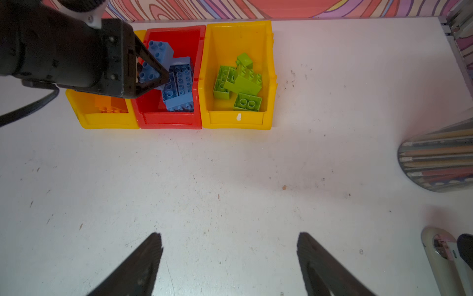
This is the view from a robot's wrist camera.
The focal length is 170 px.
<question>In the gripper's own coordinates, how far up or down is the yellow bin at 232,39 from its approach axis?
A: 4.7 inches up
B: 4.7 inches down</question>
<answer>A</answer>
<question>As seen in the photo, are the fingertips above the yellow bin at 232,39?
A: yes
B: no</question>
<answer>B</answer>
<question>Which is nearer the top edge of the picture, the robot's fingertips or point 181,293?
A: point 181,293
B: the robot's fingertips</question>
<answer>B</answer>
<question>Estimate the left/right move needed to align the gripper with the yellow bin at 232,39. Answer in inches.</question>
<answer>0.1 inches right.</answer>
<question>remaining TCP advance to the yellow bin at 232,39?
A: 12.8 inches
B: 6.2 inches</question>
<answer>A</answer>
